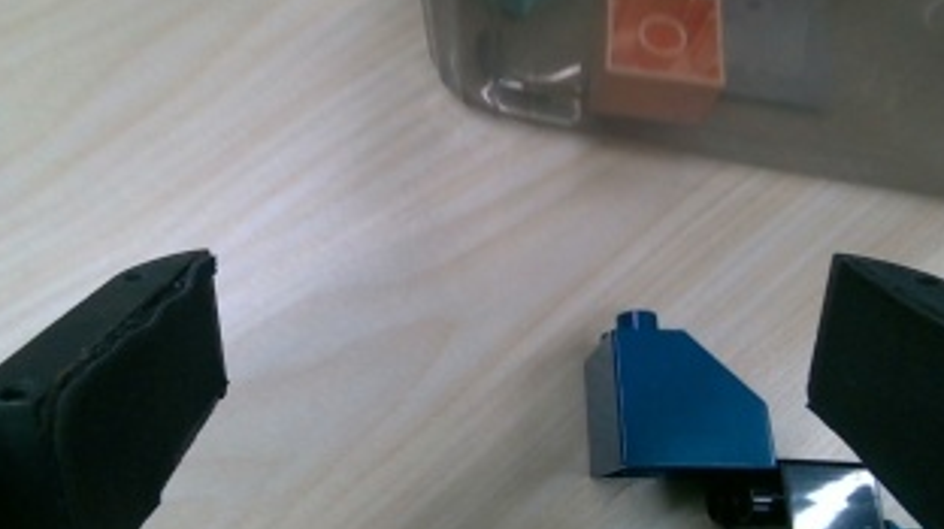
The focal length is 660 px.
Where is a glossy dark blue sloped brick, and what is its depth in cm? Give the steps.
Position in the image: (676, 415)
Edge pixels: (589, 396), (743, 387)
Size in the image = √((743 - 589)² + (396 - 387)²) = 154 px
Real size ≈ 3.4 cm
Distance = focal length × real size / size in the image = 660 × 3.4 / 154 = 14.6 cm
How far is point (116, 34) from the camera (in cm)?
21.3
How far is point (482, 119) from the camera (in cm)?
20.2
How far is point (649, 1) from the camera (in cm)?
18.2
